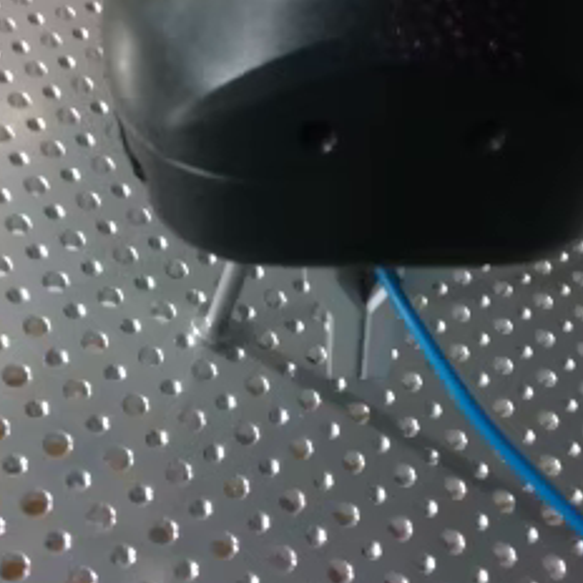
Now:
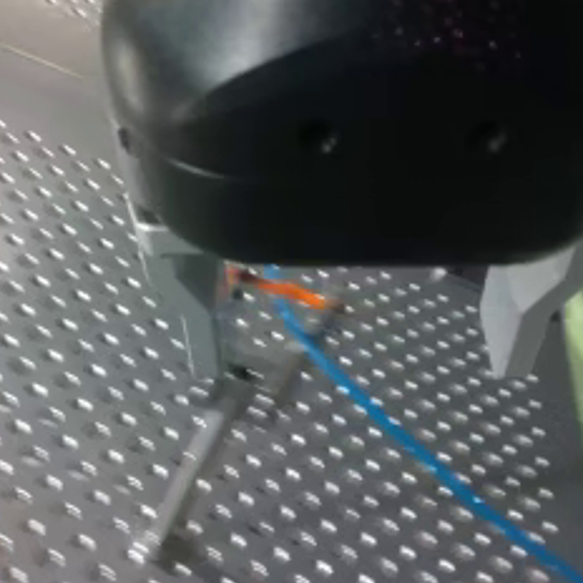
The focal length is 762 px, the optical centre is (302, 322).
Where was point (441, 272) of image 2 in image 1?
hidden
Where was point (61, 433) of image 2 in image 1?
[104, 219]
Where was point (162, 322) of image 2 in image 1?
hidden
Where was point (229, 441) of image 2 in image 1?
hidden
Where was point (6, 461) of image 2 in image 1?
[47, 246]
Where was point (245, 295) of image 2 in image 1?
hidden
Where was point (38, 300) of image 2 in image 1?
[67, 80]
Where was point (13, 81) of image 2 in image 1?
out of view
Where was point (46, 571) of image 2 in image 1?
[101, 357]
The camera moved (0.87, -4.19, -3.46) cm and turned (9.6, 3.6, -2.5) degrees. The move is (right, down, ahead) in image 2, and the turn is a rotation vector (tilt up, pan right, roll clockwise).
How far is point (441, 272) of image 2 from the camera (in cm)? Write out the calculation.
Same point in image 1: hidden, so can't triangulate
Estimated depth ≈ 49.5 cm
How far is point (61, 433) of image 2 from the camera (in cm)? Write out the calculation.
Same point in image 1: (104, 219)
Lens distortion: small
Corrected for the turn = (104, 219) rotated by (-9.6, -3.6, 2.5) degrees = (56, 337)
Parallax in y = 337 − 433 = -96 px
Pixels from centre = 337 − 322 = 15 px
Depth = (focal length × move down − pixels from centre × move ahead) ÷ parallax = (762 × (-4.19) − 15 × (-3.46)) ÷ (-96) = (-3192.78 − (-51.9)) ÷ (-96) = -3140.88 ÷ (-96) = 32.7 cm
